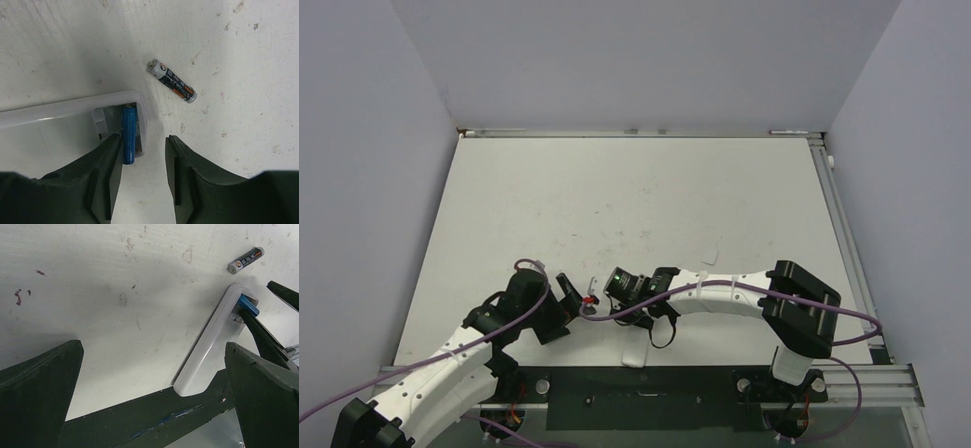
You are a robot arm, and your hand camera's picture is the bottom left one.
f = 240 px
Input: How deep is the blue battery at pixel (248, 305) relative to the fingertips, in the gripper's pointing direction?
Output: Approx. 0.078 metres.
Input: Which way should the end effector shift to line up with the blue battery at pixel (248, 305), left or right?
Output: Right, that's it.
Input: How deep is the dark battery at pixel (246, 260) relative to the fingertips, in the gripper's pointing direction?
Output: The dark battery at pixel (246, 260): 0.099 metres.
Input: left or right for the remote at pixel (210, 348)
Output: Hmm, right.
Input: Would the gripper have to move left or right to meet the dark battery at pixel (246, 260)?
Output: Confirmed: right.
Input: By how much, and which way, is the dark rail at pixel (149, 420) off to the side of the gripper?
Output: I'd say 0.009 metres left.
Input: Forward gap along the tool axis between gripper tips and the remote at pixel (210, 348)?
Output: 0.050 metres along the approach axis.
